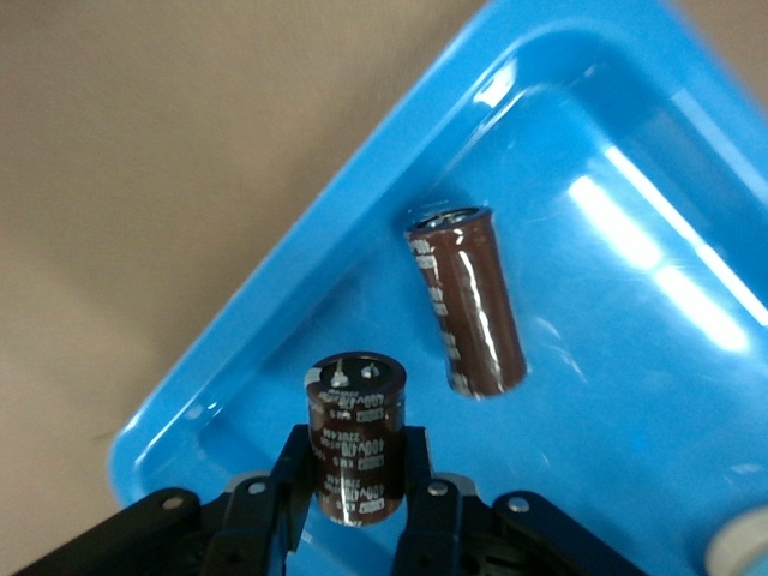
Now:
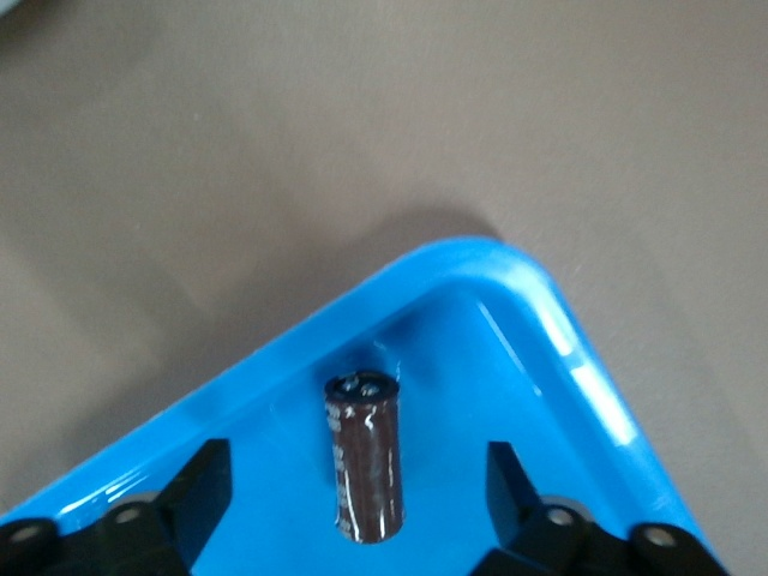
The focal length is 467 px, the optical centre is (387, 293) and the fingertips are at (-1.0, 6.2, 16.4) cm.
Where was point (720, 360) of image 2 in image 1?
out of view
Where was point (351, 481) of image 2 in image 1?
[457, 325]
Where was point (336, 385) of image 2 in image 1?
[419, 226]
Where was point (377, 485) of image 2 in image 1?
[486, 323]
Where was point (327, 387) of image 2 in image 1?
[408, 230]
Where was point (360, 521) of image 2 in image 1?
[476, 370]
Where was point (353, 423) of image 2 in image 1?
[446, 251]
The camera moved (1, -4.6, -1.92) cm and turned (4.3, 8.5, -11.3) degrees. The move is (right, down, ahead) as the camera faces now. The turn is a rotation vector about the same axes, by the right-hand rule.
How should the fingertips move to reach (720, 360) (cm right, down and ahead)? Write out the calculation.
Same point in image 1: out of view, so can't triangulate
Depth ~ 18.9 cm
Right of the camera ~ 13.7 cm
Down from the camera ~ 2.8 cm
From the fingertips = (right, down, depth) - fingertips = (13.7, 2.8, 18.9) - (-1.0, 6.2, 16.4) = (14.7, -3.4, 2.5) cm
Is that point where the fingertips would close? no
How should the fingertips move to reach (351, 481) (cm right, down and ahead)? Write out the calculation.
Same point in image 1: (457, 325)
Lens distortion: small
Without the rotation = (457, 325) rotated by (-4.3, -8.5, 11.3) degrees = (377, 366)
Disparity in y = 366 - 481 = -115 px
Pixels from centre = 366 - 293 = 73 px
Depth = (focal length * move down - pixels from centre * move ahead) / disparity = (467 * (-4.6) - 73 * (-1.92)) / (-115) = (-2148.2 - (-140.16)) / (-115) = -2008.04 / (-115) = 17.5 cm
Right of the camera = (x - centre x) * depth / focal length = (351 - 387) * 17.5 / 467 = -1.3 cm
Down from the camera = (y - centre y) * depth / focal length = (481 - 293) * 17.5 / 467 = 7.0 cm
From the fingertips = (right, down, depth) - fingertips = (-1.3, 7.0, 17.5) - (-1.0, 6.2, 16.4) = (-0.3, 0.8, 1.1) cm
Is that point where the fingertips would close? maybe
